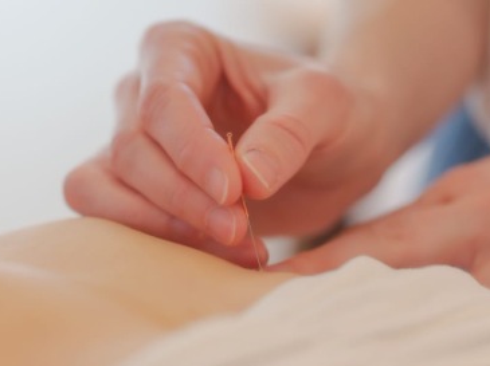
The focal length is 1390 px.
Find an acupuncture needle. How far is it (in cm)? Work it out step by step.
Position in the image: (246, 208)
Endpoints: (227, 133), (261, 270)
Apparent size = √((261 − 227)² + (270 − 133)²) = 141 px
Physical size ≈ 4.6 cm
Depth = focal length × physical size / apparent size = 1390 × 4.6 / 141 = 45.3 cm
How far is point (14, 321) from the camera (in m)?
0.375
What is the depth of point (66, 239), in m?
0.427
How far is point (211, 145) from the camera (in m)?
0.445
